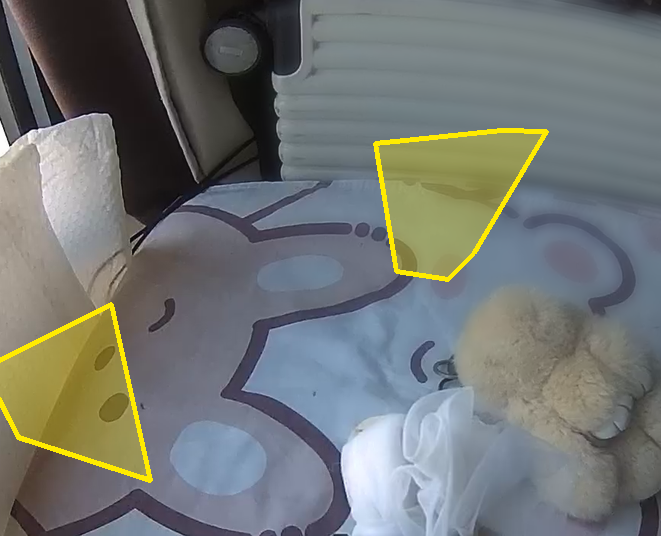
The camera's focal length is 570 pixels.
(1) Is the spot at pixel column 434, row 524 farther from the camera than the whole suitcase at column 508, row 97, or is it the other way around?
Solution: the whole suitcase at column 508, row 97
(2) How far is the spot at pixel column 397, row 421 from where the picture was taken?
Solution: approximately 14.4 cm
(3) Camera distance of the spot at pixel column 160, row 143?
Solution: approximately 50.9 cm
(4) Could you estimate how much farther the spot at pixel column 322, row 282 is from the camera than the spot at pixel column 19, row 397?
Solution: approximately 8.3 cm
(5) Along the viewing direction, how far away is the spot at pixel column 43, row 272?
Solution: approximately 38.4 cm
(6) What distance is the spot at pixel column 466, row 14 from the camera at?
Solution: approximately 41.2 cm
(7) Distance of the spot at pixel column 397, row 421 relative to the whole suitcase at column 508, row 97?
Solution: approximately 38.2 cm
